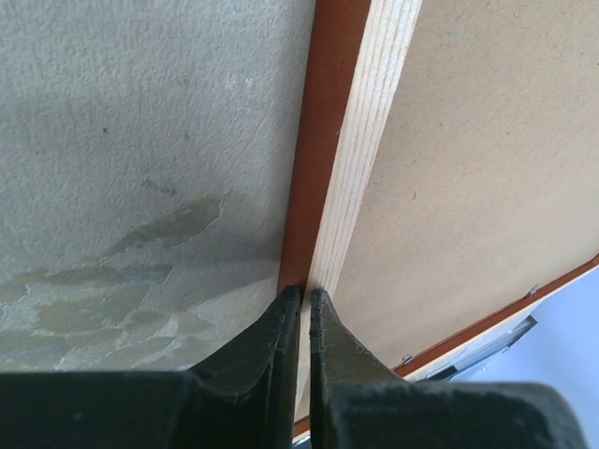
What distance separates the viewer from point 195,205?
4.57 inches

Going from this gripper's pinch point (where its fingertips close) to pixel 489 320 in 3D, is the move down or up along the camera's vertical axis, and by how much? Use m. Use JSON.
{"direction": "down", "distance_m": 0.068}

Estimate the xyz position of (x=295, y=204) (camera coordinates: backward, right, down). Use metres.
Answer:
(-0.128, -0.001, -0.006)

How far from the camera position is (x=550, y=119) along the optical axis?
16.7cm

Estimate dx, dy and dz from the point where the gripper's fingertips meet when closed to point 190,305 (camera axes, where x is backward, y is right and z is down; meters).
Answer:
(0.000, -0.042, 0.004)

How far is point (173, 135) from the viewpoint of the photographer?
0.097 m

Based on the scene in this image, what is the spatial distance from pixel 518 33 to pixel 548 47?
0.021 meters

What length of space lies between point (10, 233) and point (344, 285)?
12.7 centimetres

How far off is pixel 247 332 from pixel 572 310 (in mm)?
672

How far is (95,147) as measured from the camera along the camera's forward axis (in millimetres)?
91

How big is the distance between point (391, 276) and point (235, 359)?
0.135 metres

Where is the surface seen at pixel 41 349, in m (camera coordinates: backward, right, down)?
(-0.128, -0.079, 0.039)

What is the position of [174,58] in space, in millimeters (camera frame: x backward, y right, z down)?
(-85, -26, -34)

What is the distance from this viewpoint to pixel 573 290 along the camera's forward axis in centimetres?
59.0

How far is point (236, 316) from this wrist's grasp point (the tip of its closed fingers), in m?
0.038

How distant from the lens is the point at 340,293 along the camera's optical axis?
0.188 metres

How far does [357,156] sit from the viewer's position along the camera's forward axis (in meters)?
0.109

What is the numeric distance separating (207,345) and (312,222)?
0.086 meters

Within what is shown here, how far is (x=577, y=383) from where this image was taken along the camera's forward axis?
60.2 cm

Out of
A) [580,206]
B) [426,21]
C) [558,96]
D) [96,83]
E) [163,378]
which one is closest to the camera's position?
[163,378]

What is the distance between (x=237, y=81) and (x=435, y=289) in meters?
0.197

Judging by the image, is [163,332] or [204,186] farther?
[163,332]

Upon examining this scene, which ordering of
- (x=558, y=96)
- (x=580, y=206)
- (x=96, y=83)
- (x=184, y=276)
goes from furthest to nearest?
(x=580, y=206) → (x=558, y=96) → (x=184, y=276) → (x=96, y=83)

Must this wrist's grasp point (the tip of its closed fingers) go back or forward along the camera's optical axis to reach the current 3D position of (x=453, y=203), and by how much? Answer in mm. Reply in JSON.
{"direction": "forward", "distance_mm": 32}

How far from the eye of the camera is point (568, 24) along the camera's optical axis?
0.127 m

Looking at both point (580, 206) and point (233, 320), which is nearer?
point (233, 320)

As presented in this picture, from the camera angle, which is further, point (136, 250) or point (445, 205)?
point (445, 205)
